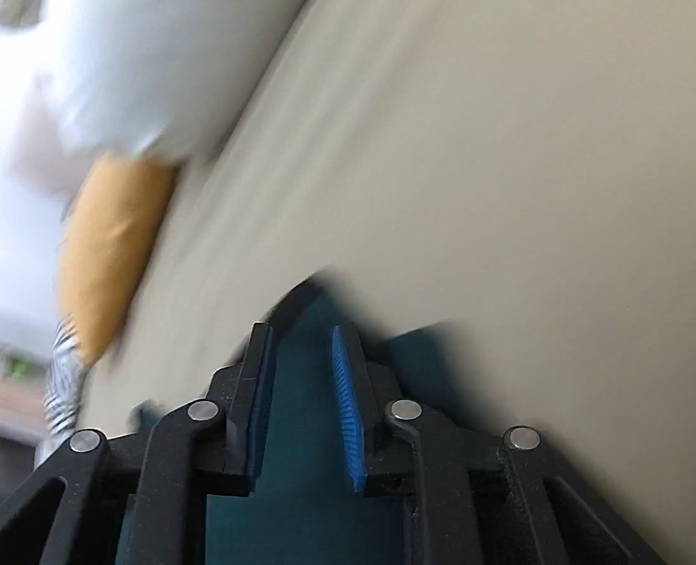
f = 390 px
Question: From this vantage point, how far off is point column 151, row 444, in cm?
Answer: 6.3 centimetres

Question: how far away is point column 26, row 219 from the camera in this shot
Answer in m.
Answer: 1.745 metres

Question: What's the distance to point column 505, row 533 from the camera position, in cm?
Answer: 5.8 centimetres

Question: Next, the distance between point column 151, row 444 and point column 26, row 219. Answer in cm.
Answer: 257.1 centimetres

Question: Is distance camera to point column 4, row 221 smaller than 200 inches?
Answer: yes

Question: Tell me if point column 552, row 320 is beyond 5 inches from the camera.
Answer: no

